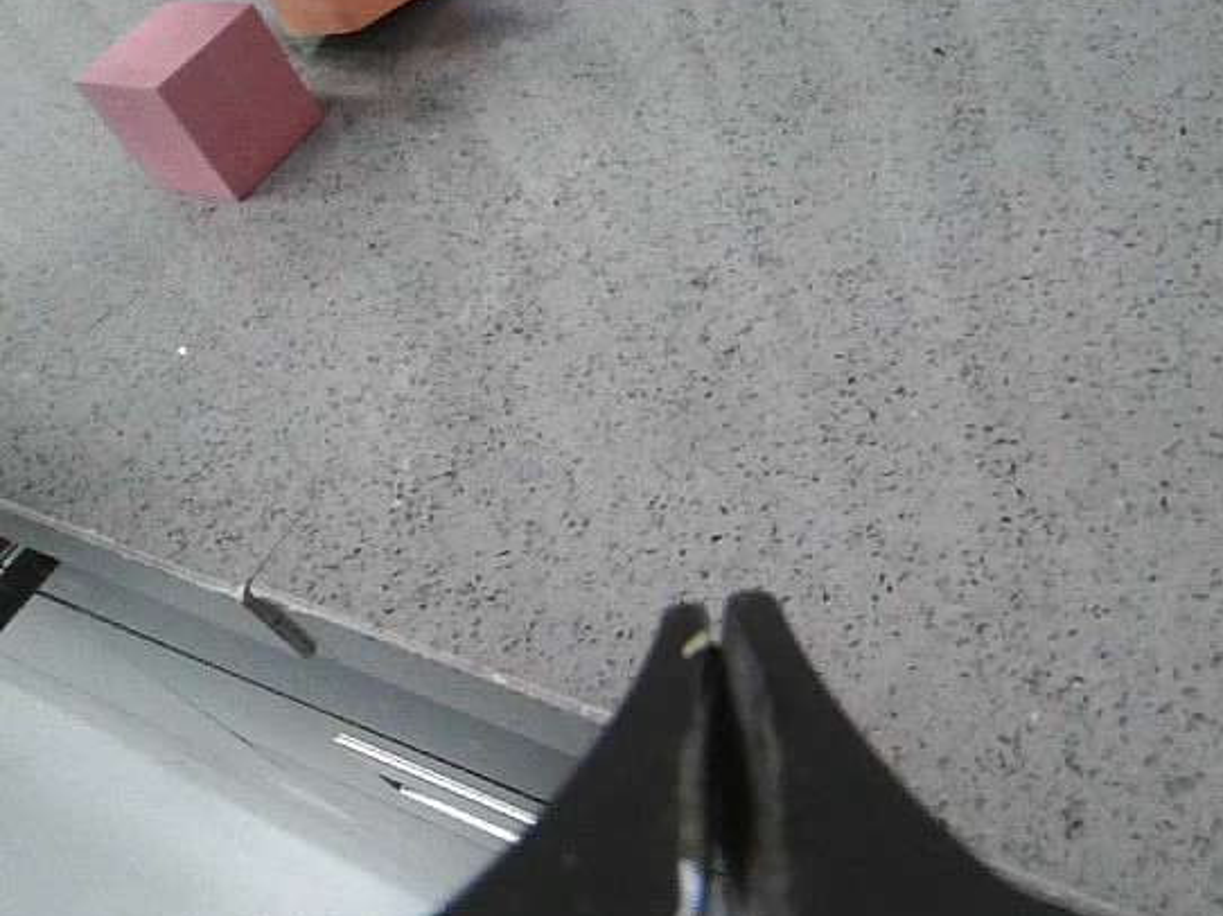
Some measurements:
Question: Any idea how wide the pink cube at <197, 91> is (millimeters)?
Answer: 81 mm.

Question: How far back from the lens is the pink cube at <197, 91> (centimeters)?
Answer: 45.0 cm.

